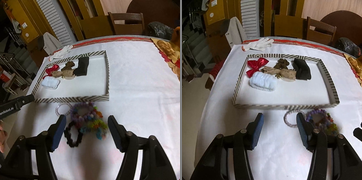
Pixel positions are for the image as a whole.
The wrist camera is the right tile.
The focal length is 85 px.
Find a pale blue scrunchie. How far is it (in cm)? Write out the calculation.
Location: (263, 82)
Edge pixels: (250, 77), (276, 85)
Apparent size = sqrt((276 - 250)**2 + (85 - 77)**2) = 27 px
Real size ~ 8.4 cm
Distance = focal length * real size / apparent size = 85 * 8.4 / 27 = 26.4 cm
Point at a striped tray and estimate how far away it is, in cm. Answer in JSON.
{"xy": [329, 77], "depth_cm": 29.4}
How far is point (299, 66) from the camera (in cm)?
31.4
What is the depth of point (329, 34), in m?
0.758
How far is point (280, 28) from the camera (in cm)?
76.8
